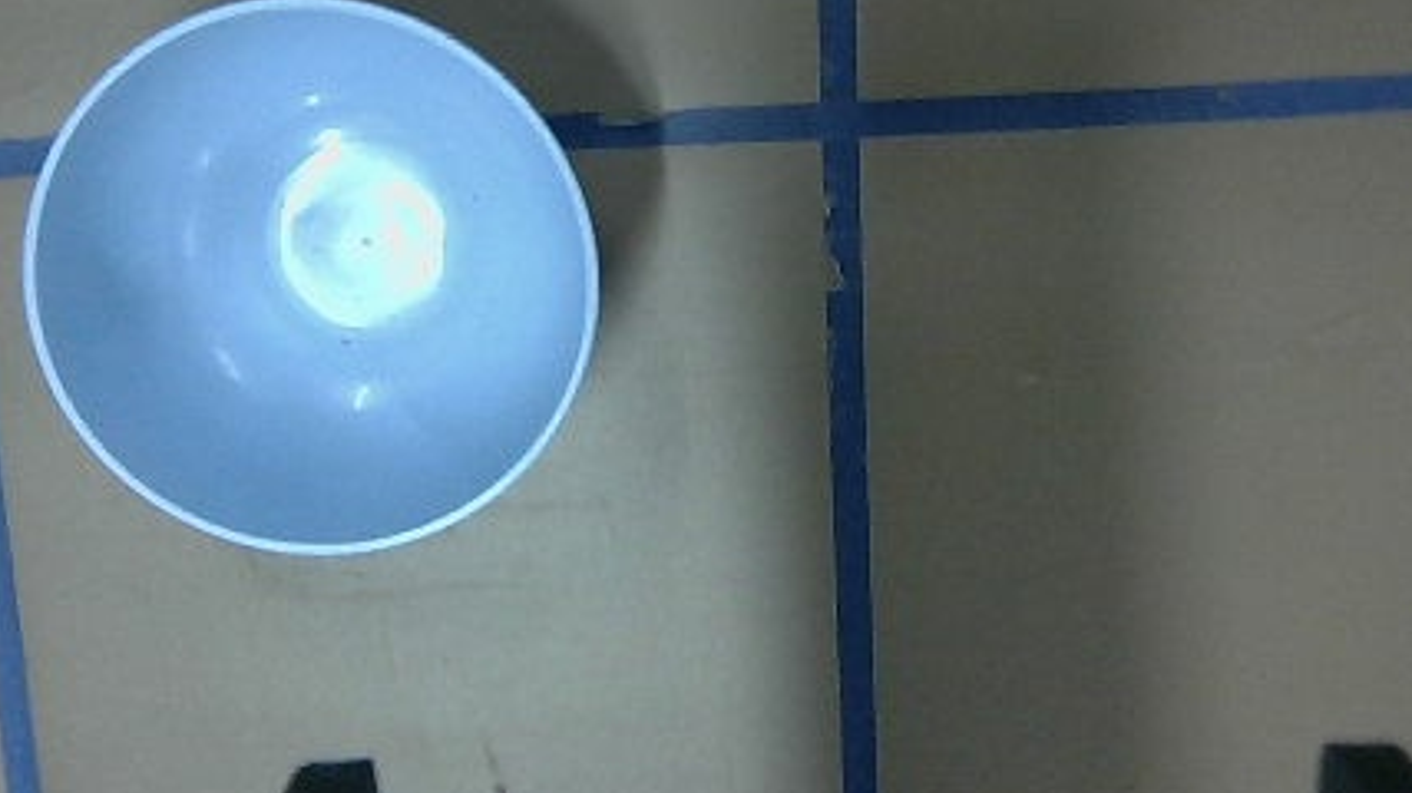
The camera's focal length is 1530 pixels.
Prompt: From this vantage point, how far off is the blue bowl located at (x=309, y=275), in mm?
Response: Its depth is about 413 millimeters.

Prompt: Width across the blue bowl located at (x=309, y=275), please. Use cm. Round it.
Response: Best guess: 14 centimeters.

